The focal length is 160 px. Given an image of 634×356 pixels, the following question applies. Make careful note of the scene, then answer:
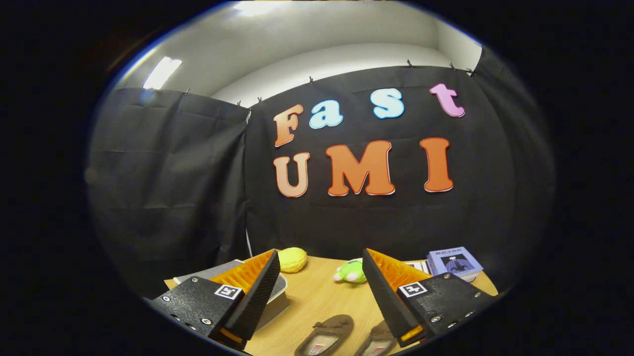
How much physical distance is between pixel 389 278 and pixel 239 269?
0.374 ft

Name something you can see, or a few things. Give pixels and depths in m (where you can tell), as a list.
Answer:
- green plush toy (351, 272): 0.467 m
- blue book (453, 261)
- grey storage box (278, 296)
- yellow plush toy (292, 259): 0.630 m
- wooden table (317, 291): 0.461 m

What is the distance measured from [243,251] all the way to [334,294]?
912 millimetres

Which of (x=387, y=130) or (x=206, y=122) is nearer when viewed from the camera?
(x=387, y=130)

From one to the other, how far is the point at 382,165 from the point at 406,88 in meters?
0.622

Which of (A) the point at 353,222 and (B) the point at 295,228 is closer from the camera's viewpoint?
(A) the point at 353,222

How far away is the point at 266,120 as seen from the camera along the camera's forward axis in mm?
1274

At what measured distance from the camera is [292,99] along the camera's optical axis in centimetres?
116.0

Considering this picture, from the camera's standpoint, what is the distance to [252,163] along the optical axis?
125.8cm

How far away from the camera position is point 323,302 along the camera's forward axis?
1.284 feet

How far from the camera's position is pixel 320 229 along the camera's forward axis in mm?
954

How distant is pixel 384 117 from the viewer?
32.15 inches

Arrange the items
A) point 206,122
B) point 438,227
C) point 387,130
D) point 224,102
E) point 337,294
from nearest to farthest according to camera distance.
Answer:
point 337,294 < point 438,227 < point 387,130 < point 206,122 < point 224,102

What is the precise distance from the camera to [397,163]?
2.533 feet

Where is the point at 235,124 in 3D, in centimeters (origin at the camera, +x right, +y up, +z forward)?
(-81.7, 65.6, 129.0)

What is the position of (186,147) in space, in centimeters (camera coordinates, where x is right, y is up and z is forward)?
(-97.3, 31.0, 83.7)

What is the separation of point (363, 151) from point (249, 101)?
5.385ft

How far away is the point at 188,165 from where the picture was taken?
2.748 ft
